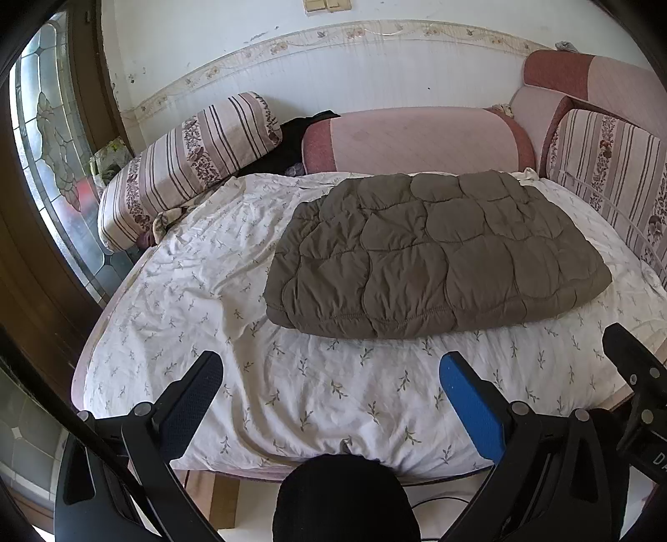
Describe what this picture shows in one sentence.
A black gripper faces a padded surface covered with a white sprig-patterned sheet, where a brown quilted item lies in front of pink and striped cushions, with a leaded glass window at the left.

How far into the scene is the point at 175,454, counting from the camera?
Approx. 5.9 centimeters

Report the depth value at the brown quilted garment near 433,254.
Approx. 30.6 centimeters

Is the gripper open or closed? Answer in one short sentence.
The gripper is open.

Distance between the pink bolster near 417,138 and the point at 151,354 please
Approx. 86.2 centimeters

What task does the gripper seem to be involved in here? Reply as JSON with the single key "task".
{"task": "handling or folding a quilted fabric item on a padded surface"}

